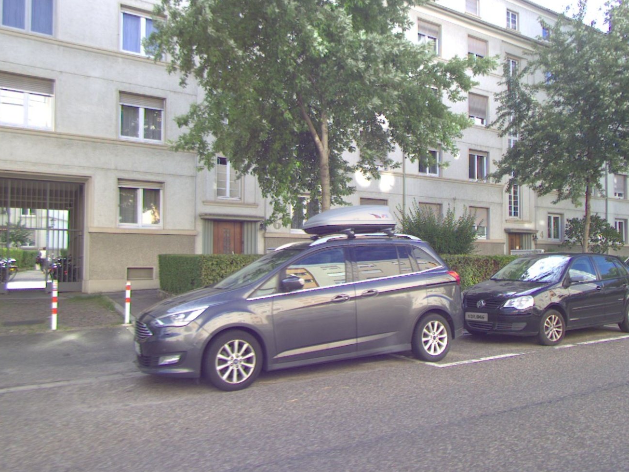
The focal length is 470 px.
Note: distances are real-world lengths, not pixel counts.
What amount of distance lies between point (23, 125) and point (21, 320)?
26.8ft

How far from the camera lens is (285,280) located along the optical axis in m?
5.37

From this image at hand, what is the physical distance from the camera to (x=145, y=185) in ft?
58.3

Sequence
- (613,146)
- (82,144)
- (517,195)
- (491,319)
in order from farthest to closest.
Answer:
(517,195), (82,144), (613,146), (491,319)

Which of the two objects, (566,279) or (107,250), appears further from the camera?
(107,250)

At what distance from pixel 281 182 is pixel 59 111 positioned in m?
8.66

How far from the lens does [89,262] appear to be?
16223 mm

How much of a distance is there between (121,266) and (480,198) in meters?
18.7

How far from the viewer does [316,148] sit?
13.5 meters

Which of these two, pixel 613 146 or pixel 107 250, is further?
pixel 107 250

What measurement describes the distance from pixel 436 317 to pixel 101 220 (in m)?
13.5

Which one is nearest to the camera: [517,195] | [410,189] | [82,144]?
[82,144]

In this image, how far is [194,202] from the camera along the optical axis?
1818 cm

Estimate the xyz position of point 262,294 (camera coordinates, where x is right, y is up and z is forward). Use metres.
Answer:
(-0.58, -0.63, 5.34)

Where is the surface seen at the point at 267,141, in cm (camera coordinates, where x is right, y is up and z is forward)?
(-129, 249, 1298)

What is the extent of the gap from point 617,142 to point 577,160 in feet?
4.50

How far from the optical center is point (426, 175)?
23985 mm

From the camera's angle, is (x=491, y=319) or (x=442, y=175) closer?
(x=491, y=319)

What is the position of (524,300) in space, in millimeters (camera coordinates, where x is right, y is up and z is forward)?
(3304, -971, 7428)

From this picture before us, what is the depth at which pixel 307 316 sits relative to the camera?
5.51 m

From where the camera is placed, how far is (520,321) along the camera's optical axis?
7243 millimetres

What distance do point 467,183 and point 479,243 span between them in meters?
3.19

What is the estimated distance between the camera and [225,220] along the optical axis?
19278 millimetres
